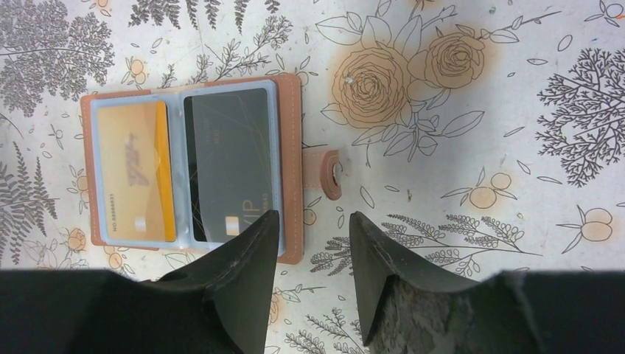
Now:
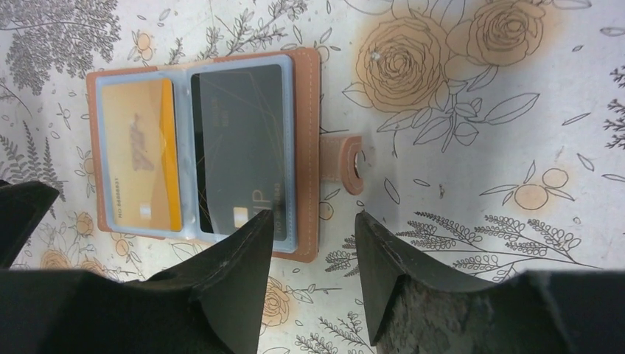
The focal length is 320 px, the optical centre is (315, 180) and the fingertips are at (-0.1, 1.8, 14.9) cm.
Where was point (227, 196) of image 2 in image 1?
[220, 207]
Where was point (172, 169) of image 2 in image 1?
[166, 183]
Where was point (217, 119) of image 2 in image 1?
[208, 137]
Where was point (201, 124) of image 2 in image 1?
[194, 142]
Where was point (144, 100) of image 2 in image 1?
[139, 121]
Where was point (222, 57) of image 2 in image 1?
[211, 82]
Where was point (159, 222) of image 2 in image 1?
[154, 233]
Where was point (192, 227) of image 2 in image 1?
[186, 237]
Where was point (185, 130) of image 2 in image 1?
[178, 147]
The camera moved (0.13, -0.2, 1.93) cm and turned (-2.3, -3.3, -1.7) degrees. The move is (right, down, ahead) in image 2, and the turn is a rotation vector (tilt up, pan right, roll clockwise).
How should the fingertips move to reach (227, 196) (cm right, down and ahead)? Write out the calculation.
Same point in image 1: (220, 207)
Lens distortion: small
Corrected for the turn = (220, 207) rotated by (2.3, 3.3, 1.7) degrees = (239, 191)
Shift in x = 239 - 227 = 12 px
Pixels from centre = 239 - 315 = -76 px
Depth = (focal length · move right - pixels from centre · move ahead) / shift = (320 · 0.13 - (-76) · 1.93) / 12 = (41.6 - (-146.68)) / 12 = 188.28 / 12 = 15.7 cm
Right of the camera = (x - centre x) · depth / focal length = (227 - 315) · 15.7 / 320 = -4.3 cm
Down from the camera = (y - centre y) · depth / focal length = (196 - 180) · 15.7 / 320 = 0.8 cm
From the fingertips = (right, down, depth) - fingertips = (-4.3, 0.8, 15.7) - (-0.1, 1.8, 14.9) = (-4.2, -1.0, 0.8) cm
Would closing now pinch that exact spot? maybe
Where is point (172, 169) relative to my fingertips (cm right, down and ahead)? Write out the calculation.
Same point in image 1: (166, 183)
Lens distortion: small
Corrected for the turn = (166, 183) rotated by (2.3, 3.3, 1.7) degrees = (188, 166)
Shift in x = 188 - 172 = 16 px
Pixels from centre = 188 - 315 = -127 px
Depth = (focal length · move right - pixels from centre · move ahead) / shift = (320 · 0.13 - (-127) · 1.93) / 16 = (41.6 - (-245.11)) / 16 = 286.71 / 16 = 17.9 cm
Right of the camera = (x - centre x) · depth / focal length = (172 - 315) · 17.9 / 320 = -8.0 cm
Down from the camera = (y - centre y) · depth / focal length = (169 - 180) · 17.9 / 320 = -0.6 cm
From the fingertips = (right, down, depth) - fingertips = (-8.0, -0.6, 17.9) - (-0.1, 1.8, 14.9) = (-7.9, -2.4, 3.0) cm
Would closing now pinch that exact spot? no
